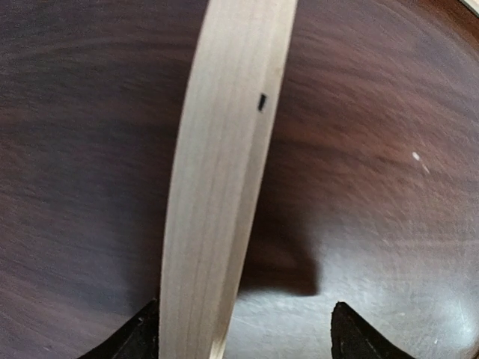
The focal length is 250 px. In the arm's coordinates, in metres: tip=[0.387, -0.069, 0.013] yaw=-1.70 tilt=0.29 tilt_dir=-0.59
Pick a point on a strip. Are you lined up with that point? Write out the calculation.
Strip: pixel (230, 105)
Where the gripper would land: (246, 307)
Gap right in the image ≈ -0.008 m
Gap up in the image ≈ 0.077 m
Image right, in the arm's axes = (cos(yaw), sin(yaw)) = (cos(-1.70), sin(-1.70)) = (-0.129, -0.992)
Image up, in the arm's axes = (-sin(yaw), cos(yaw)) = (0.992, -0.129)
Move = gap right × image right + gap up × image up = -0.008 × (-0.129, -0.992) + 0.077 × (0.992, -0.129) = (0.077, -0.002) m
New position = tip + move = (0.387, -0.069) + (0.077, -0.002) = (0.464, -0.071) m
Length of the move = √(0.077² + (-0.002)²) = 0.077 m
Lined up (within 0.02 m)? 0.077 ≥ 0.02, so no
